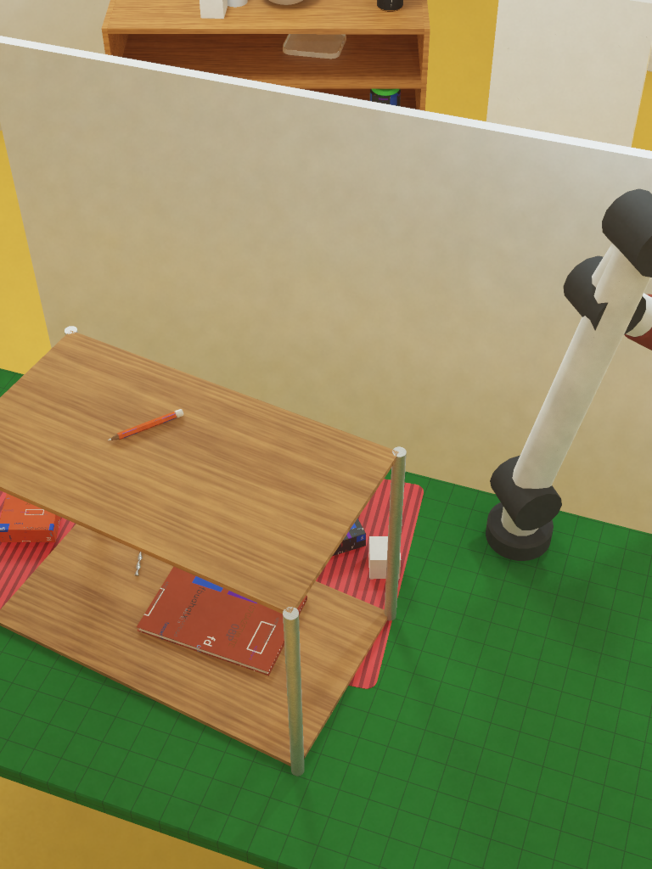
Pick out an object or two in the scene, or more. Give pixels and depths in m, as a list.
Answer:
- pencil [148,425]: 1.384 m

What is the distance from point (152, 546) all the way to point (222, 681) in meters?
0.318

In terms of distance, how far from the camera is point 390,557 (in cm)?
148.9

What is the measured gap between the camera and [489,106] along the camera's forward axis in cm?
296.0

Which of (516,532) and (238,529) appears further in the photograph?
(516,532)

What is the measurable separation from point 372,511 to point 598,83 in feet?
5.145

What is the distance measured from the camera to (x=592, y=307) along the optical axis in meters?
1.407

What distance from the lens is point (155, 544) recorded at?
4.156ft

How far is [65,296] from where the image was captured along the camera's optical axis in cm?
225.0

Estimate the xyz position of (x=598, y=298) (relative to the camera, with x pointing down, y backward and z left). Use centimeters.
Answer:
(-16.2, -139.8, -32.4)

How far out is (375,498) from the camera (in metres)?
1.737

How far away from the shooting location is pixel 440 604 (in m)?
1.602

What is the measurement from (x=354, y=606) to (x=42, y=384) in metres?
0.506

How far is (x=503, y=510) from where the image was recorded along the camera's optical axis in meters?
1.645

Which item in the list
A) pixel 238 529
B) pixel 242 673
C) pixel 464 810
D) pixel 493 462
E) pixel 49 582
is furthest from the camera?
pixel 493 462

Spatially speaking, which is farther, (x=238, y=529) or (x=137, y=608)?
(x=137, y=608)

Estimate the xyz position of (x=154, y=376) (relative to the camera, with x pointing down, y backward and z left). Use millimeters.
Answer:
(-72, -1454, 211)

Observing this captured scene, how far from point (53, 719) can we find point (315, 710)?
32.9 cm
